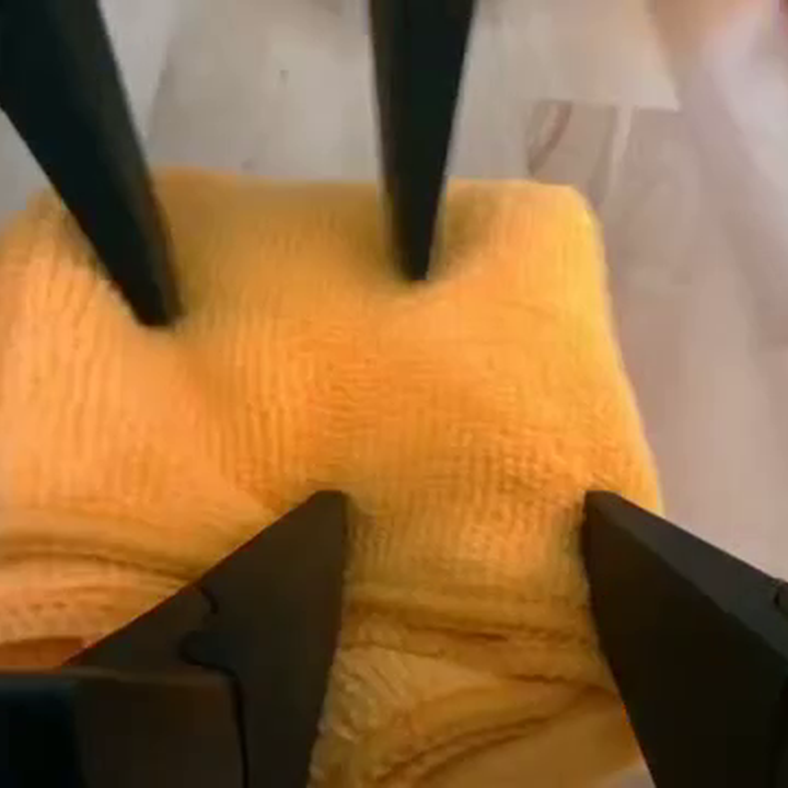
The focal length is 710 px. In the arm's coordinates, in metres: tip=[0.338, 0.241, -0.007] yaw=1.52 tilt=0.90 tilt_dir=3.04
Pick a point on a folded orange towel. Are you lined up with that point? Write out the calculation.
Folded orange towel: pixel (327, 416)
Spot straight below the gripper: (475, 519)
Gap right in the image ≈ -0.023 m
Gap up in the image ≈ 0.014 m
Image right, in the arm's axes = (cos(yaw), sin(yaw)) = (cos(1.52), sin(1.52)) = (0.051, 0.999)
Image up, in the arm's axes = (-sin(yaw), cos(yaw)) = (-0.999, 0.051)
Move = gap right * image right + gap up * image up = -0.023 * (0.051, 0.999) + 0.014 * (-0.999, 0.051) = (-0.015, -0.022) m
Goal = tip + move = (0.338, 0.241) + (-0.015, -0.022) = (0.323, 0.219) m
Length of the move = sqrt((-0.015)^2 + (-0.022)^2) = 0.027 m
Lined up (within 0.02 m)? 0.027 >= 0.02, so no
